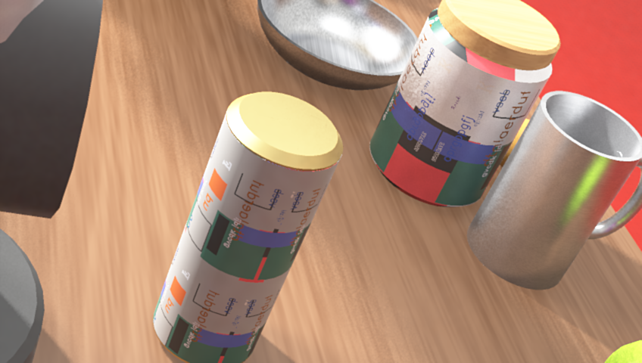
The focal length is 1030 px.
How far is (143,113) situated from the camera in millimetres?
651

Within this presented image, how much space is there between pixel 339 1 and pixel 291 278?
0.316 metres

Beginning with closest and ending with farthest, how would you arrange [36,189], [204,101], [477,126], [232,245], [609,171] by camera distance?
[36,189] → [232,245] → [609,171] → [477,126] → [204,101]

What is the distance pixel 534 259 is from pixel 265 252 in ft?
0.780

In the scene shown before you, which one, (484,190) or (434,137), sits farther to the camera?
(484,190)

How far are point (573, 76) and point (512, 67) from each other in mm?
2059

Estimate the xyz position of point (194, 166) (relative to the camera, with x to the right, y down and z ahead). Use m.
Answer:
(-0.076, -0.009, 0.625)

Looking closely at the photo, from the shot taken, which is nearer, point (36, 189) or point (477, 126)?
point (36, 189)

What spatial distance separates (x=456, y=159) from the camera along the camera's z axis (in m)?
0.654

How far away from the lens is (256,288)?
46.7cm

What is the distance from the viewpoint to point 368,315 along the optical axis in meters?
0.573

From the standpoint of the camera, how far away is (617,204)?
2158 millimetres

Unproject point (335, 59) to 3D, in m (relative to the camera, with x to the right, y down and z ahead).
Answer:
(0.011, -0.093, 0.788)

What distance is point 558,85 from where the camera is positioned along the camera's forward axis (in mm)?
2524

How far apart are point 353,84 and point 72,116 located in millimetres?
412

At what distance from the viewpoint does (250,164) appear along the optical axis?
0.428 metres

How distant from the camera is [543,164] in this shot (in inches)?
23.80
